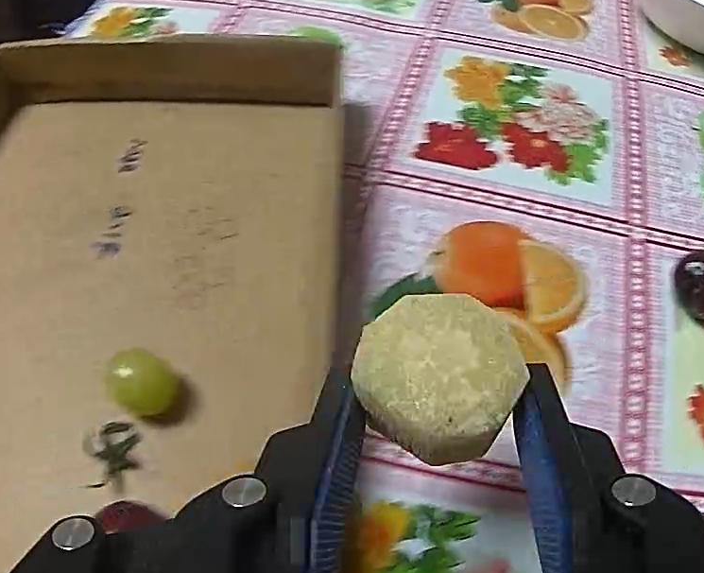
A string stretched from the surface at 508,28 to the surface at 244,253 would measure 0.220 metres.
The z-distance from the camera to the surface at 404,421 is 0.105 metres.
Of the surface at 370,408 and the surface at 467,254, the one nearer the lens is the surface at 370,408.
